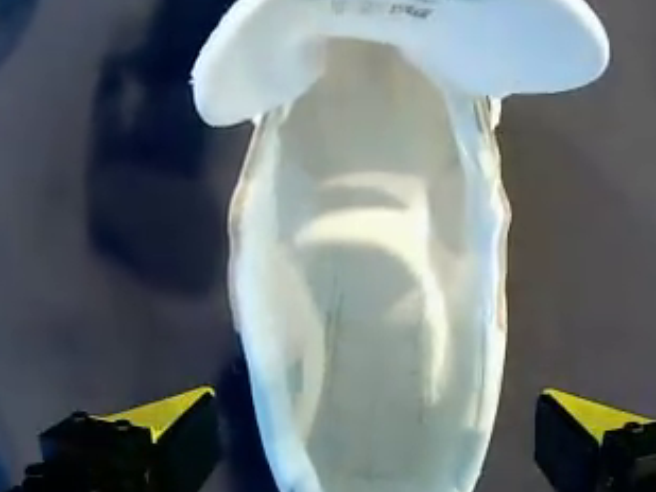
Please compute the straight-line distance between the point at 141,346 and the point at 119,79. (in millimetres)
156mm
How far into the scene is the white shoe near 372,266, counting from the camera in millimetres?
216mm
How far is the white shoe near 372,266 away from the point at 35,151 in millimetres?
224mm
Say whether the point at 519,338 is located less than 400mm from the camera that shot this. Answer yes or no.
yes
